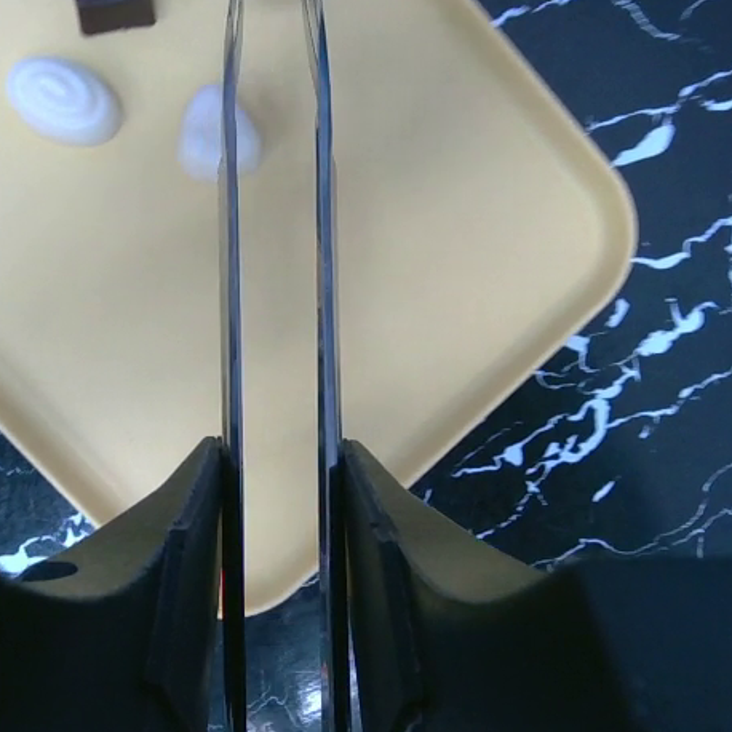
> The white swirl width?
2.6 cm.
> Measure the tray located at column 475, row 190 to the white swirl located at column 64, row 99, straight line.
14.8 cm.
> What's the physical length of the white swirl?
3.9 cm.
